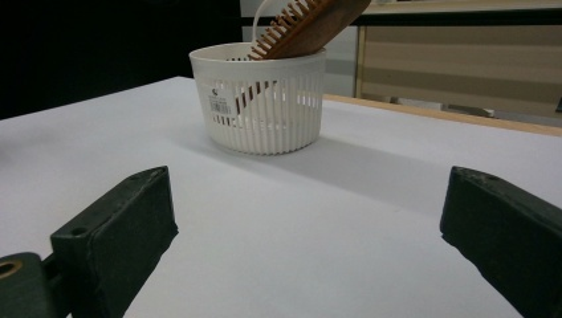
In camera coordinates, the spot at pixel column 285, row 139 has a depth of 30.6 centimetres.
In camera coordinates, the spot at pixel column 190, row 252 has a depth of 19.4 centimetres.
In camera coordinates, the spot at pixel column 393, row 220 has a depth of 21.2 centimetres.
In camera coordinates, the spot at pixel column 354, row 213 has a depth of 22.2 centimetres.
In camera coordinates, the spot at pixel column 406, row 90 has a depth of 139.2 centimetres.
